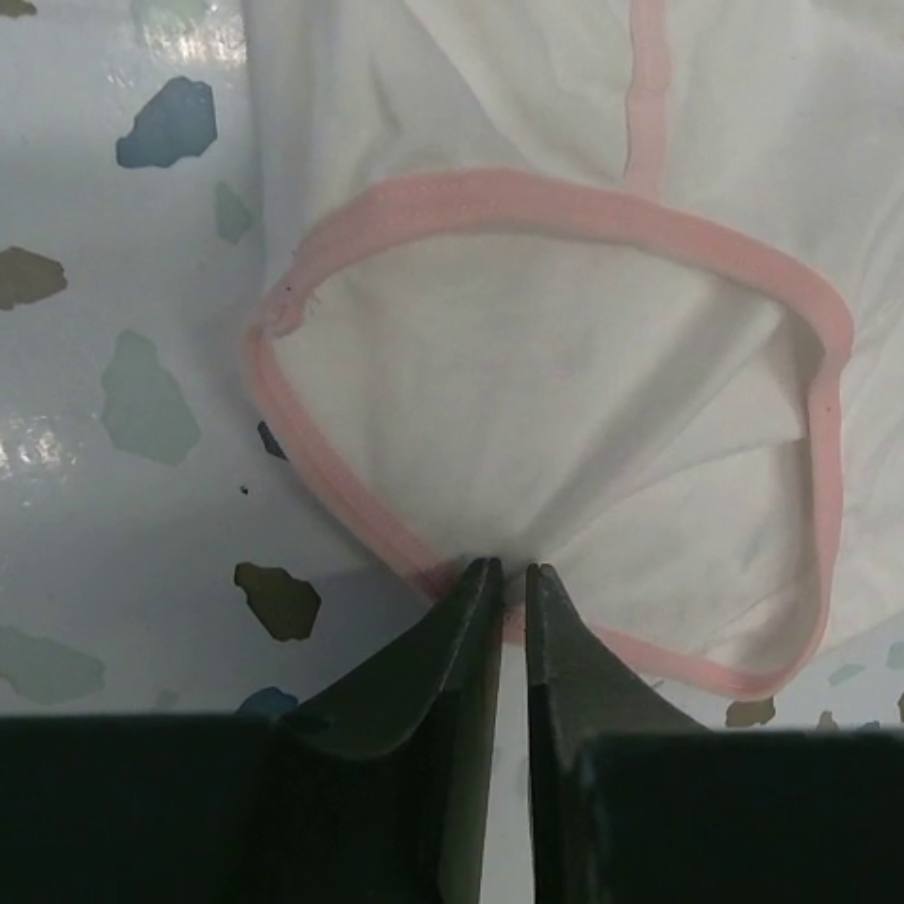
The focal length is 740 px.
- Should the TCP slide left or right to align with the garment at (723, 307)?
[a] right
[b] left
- [a]
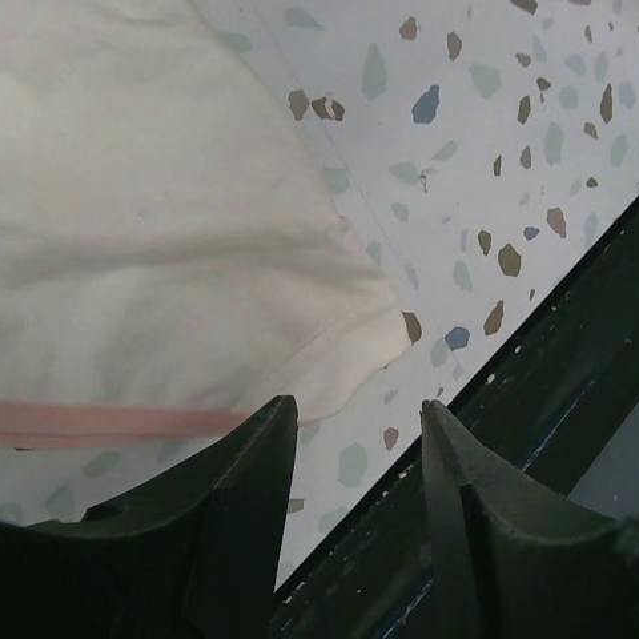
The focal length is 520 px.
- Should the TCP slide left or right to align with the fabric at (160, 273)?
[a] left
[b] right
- [a]
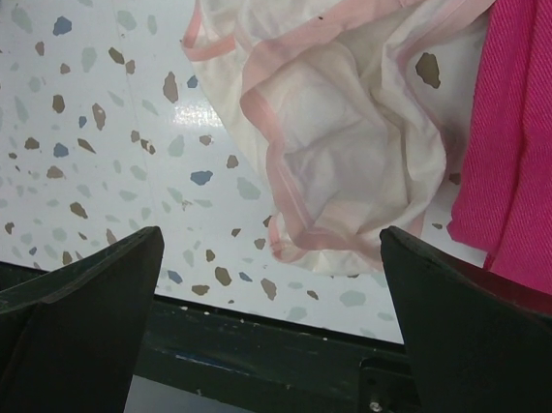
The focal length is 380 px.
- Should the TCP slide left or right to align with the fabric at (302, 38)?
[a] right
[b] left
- [a]
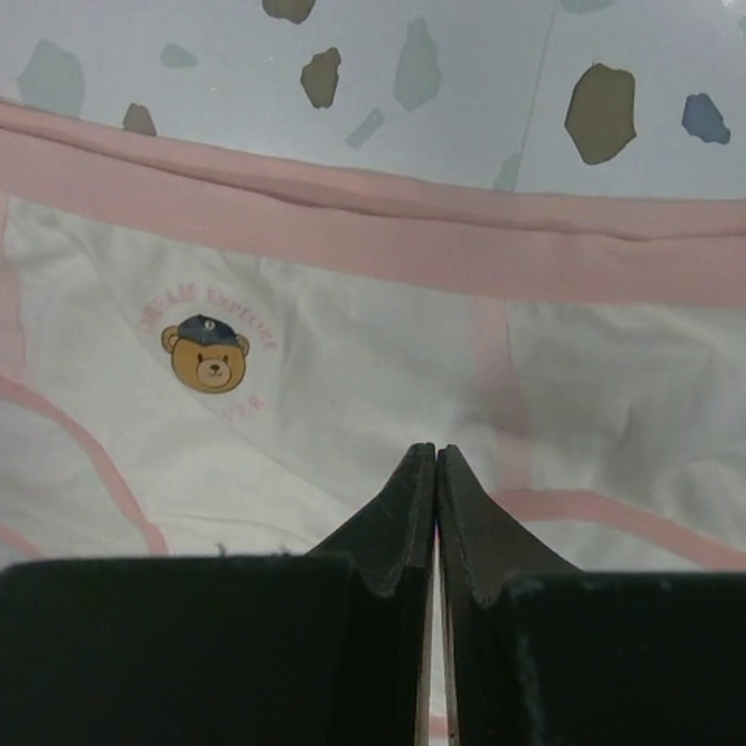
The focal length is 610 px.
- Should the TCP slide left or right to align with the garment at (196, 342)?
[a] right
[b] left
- [b]
